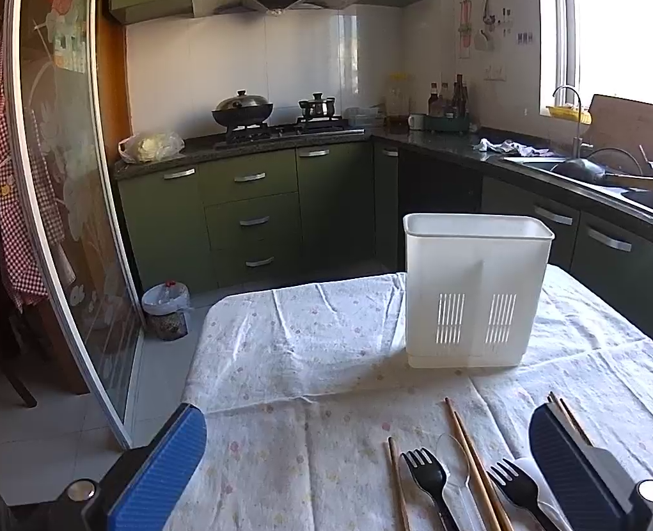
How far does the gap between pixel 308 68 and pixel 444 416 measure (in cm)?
231.4

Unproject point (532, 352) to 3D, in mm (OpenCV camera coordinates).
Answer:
(241, 100, 409)

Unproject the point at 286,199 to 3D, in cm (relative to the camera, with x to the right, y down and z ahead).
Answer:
(-19.8, -32.4, 192.4)

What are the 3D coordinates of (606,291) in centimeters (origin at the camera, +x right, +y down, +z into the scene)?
(63.8, 4.7, 73.6)

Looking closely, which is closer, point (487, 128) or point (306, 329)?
point (306, 329)

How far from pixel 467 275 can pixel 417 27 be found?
234.9 cm

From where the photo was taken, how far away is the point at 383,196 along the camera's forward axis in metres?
1.930

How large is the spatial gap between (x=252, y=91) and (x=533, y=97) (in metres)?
1.536

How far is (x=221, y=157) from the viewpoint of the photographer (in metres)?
1.742

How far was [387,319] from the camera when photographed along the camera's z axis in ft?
1.662

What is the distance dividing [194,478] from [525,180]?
1.019 metres

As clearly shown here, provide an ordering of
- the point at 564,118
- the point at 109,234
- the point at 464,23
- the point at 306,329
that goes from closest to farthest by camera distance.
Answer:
the point at 306,329 < the point at 564,118 < the point at 109,234 < the point at 464,23

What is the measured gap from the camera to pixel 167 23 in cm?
184.5

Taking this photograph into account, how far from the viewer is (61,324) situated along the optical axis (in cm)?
92.2

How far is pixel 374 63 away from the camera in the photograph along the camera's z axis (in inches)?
90.69

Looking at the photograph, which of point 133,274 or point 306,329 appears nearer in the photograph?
point 306,329

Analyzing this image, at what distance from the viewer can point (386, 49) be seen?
2.284 metres

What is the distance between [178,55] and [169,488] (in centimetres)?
240.8

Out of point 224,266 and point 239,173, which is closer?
point 239,173

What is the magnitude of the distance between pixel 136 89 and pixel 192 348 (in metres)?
1.508

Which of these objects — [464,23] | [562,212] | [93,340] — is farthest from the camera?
[464,23]

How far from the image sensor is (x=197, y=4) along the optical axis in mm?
1615

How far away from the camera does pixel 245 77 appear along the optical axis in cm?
211.8
